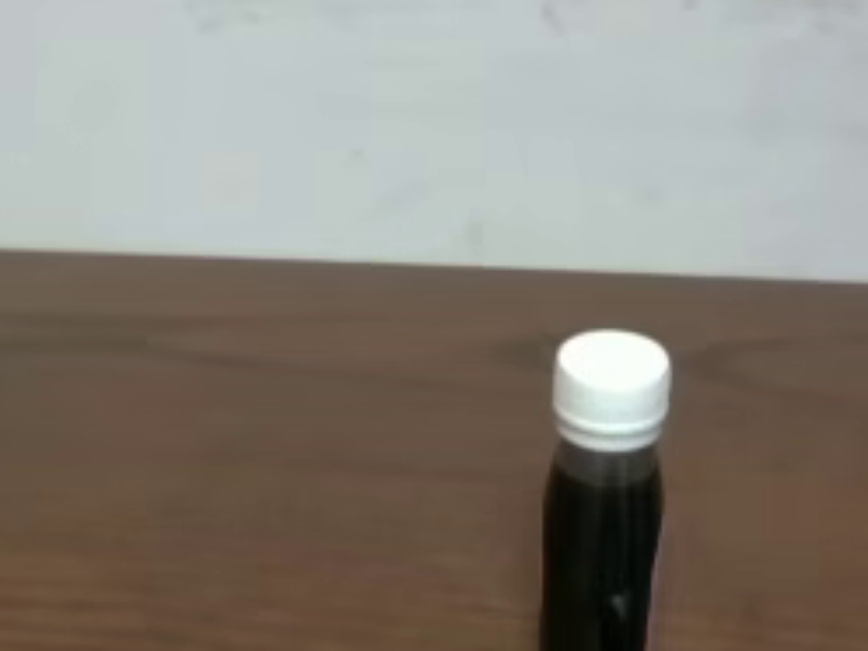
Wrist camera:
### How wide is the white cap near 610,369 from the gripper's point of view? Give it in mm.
~28 mm.

